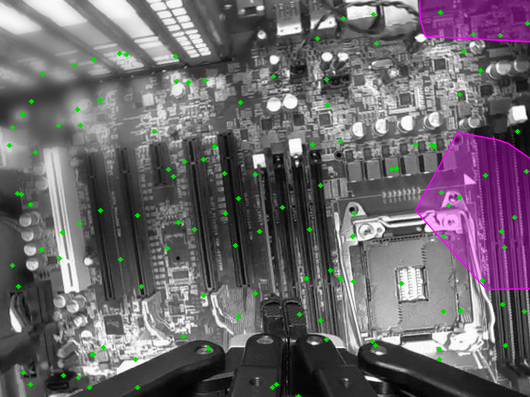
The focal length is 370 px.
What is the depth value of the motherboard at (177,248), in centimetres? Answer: Maybe 22.4 cm.
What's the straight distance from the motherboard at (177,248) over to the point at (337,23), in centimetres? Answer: I get 15.7 cm.
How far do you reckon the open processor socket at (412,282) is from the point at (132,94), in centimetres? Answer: Somewhere around 19.9 cm.
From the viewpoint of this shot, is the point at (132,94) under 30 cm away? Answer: Yes.
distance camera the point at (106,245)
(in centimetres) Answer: 21.9 cm or so.
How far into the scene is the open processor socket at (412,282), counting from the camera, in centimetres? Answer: That's 21.6 cm.
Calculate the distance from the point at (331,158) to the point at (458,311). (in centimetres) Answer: Approximately 11.4 cm.
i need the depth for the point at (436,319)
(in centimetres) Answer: 21.5 cm.
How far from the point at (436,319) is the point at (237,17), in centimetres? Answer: About 20.5 cm.
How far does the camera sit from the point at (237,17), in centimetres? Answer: Its depth is about 20.4 cm.
